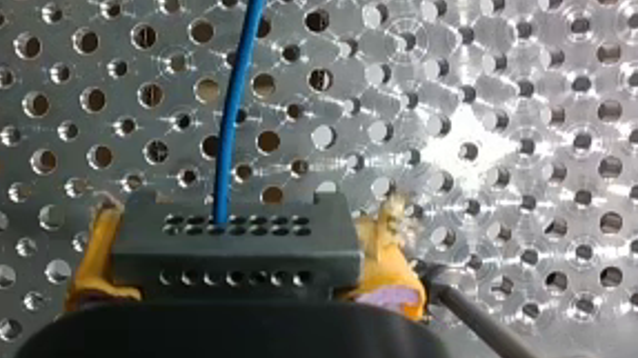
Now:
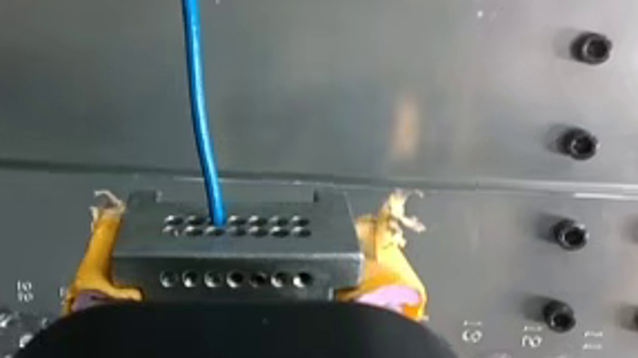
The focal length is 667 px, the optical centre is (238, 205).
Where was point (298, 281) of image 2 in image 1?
moved
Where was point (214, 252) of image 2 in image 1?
moved
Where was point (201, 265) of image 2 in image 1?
moved
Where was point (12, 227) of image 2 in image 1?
out of view
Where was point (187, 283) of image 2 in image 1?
moved
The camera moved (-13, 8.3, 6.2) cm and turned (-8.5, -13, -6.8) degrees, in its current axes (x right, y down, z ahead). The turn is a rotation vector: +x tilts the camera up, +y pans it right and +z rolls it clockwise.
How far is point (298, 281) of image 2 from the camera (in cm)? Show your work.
Same point in image 1: it moved, so can't triangulate
Estimated depth ≈ 11.5 cm
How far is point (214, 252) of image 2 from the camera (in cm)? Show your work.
Same point in image 1: it moved, so can't triangulate
Estimated depth ≈ 11.3 cm
